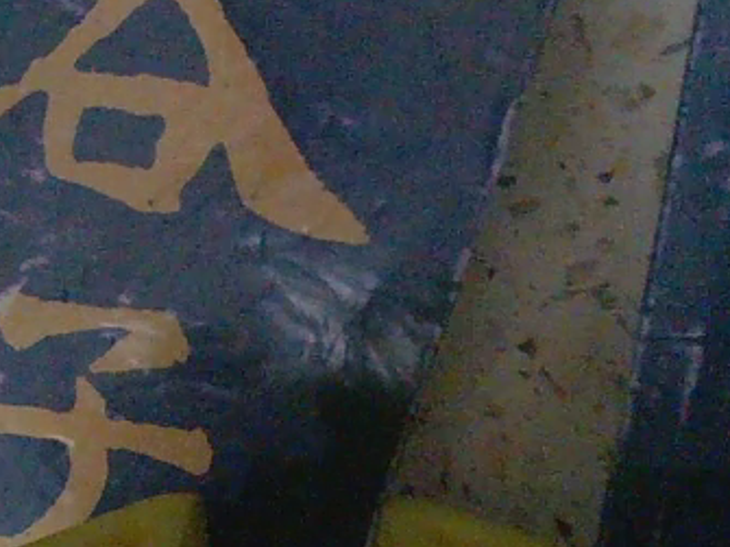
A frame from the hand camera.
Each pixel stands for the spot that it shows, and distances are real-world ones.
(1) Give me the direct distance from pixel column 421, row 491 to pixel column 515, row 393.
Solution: About 1.6 cm.
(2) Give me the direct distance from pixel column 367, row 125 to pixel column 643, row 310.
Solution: About 3.4 cm.
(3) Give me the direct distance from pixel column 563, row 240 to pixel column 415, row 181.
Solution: About 2.3 cm.
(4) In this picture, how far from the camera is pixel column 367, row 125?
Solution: 7.9 cm or so.
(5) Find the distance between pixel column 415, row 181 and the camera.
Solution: It's roughly 7.9 cm from the lens.
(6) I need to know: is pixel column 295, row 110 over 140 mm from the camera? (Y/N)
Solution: N.
